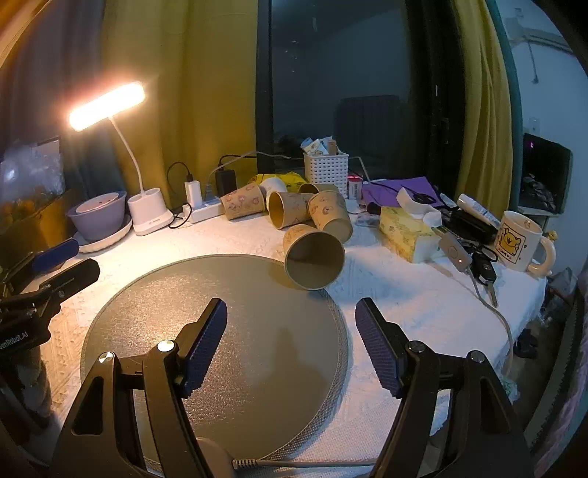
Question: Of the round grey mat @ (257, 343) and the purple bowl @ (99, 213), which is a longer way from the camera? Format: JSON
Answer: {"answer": "purple bowl"}

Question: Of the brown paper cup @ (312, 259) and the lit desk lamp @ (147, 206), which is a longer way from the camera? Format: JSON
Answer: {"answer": "lit desk lamp"}

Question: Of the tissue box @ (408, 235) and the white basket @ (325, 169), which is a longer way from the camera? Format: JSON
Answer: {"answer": "white basket"}

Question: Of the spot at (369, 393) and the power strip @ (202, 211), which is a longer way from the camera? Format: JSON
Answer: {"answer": "power strip @ (202, 211)"}

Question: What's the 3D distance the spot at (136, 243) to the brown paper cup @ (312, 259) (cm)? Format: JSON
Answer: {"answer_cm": 36.5}

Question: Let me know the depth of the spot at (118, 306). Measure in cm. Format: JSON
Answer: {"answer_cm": 23.5}

